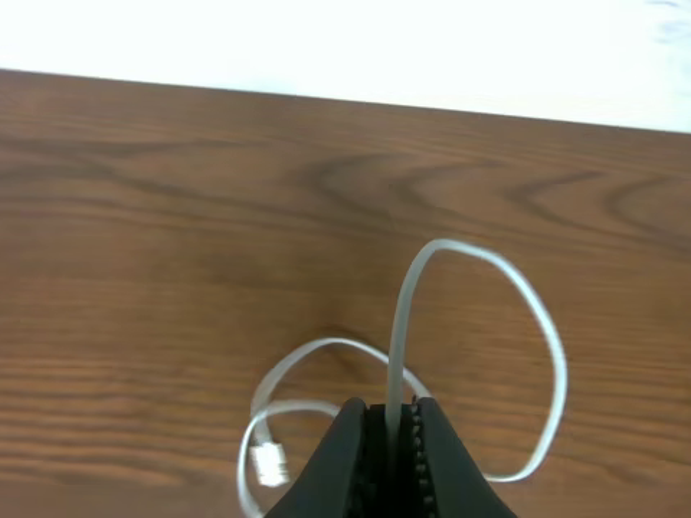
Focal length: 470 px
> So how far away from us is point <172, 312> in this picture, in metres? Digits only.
0.371
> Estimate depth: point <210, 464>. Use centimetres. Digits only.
32.5
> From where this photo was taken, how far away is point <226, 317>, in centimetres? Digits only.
37.1
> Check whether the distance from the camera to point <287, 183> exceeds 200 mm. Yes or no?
yes
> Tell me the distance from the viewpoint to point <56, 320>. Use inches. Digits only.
14.4
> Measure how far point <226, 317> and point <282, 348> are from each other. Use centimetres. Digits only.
5.1
